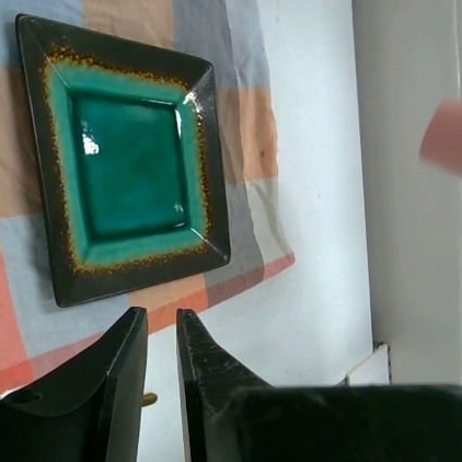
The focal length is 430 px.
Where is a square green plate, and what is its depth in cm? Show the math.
Pixel: (127, 148)
Opposite edges: (112, 38), (148, 285)
Size in the image = √((148 − 112)² + (285 − 38)²) = 250 px
Physical size ≈ 20.5 cm
Distance from the camera = focal length × physical size / size in the image = 430 × 20.5 / 250 = 35.3 cm
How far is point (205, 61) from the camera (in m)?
0.42
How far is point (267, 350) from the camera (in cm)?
54.7
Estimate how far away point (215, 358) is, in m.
0.10
